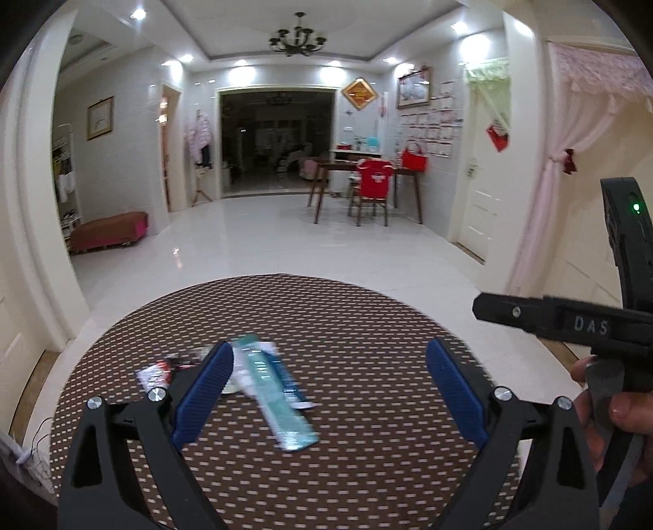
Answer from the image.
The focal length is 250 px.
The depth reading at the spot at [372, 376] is 26.8 centimeters.
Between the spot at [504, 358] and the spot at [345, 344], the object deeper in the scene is the spot at [504, 358].
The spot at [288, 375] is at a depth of 26.5 centimeters.
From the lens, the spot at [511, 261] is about 142.0 centimeters away.
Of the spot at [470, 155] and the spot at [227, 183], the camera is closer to the spot at [470, 155].
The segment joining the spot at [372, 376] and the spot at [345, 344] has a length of 5.9 centimeters.
